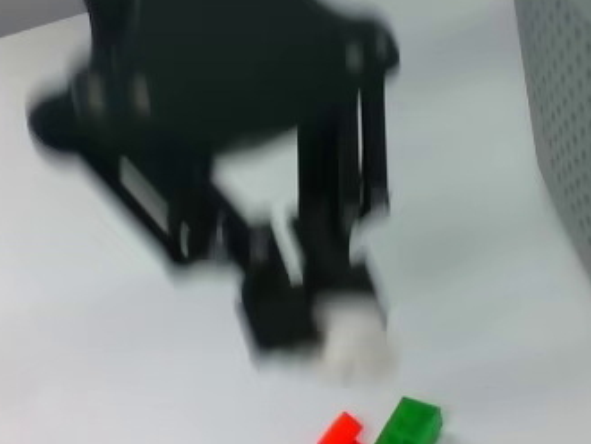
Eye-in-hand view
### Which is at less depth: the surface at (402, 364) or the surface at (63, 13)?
the surface at (402, 364)

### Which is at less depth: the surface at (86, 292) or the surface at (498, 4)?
the surface at (86, 292)

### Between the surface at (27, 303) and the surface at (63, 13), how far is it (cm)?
36.4 cm

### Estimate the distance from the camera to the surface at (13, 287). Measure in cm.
52.5 cm

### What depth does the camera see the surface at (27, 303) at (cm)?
51.3 cm

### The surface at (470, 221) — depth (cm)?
48.3 cm

